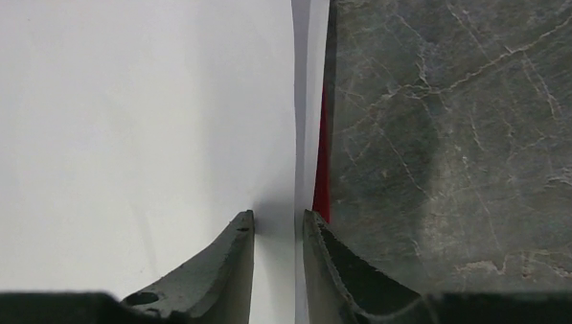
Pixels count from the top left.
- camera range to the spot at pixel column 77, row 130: 17.5 centimetres.
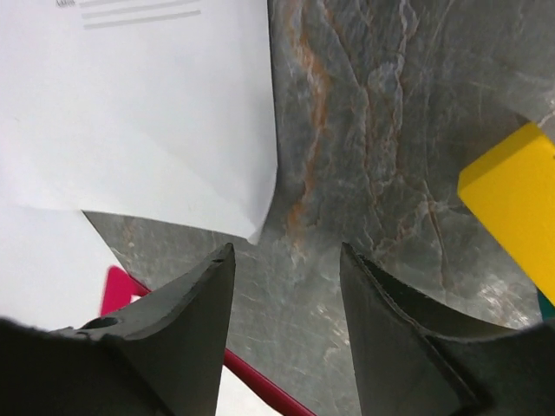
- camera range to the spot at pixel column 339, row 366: 17.3 centimetres.
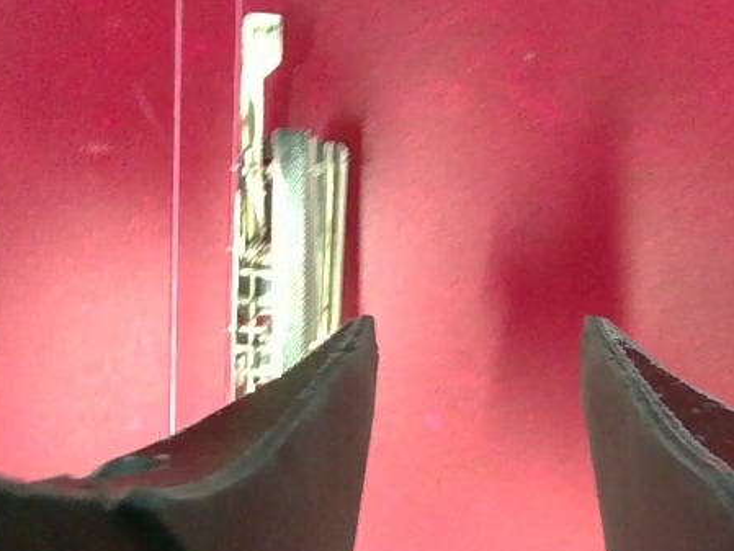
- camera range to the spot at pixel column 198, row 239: 22.9 centimetres.
